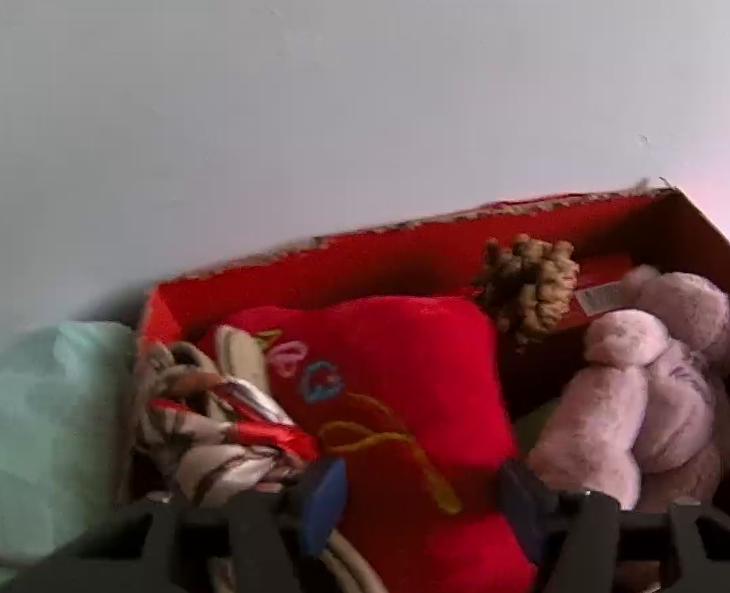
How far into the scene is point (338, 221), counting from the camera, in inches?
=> roughly 11.2 in
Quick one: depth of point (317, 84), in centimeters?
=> roughly 23.5 cm
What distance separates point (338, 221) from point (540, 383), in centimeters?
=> roughly 14.3 cm
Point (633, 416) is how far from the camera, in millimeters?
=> roughly 179 mm
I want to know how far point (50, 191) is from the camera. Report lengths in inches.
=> roughly 9.6 in
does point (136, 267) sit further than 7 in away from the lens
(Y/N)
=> Y
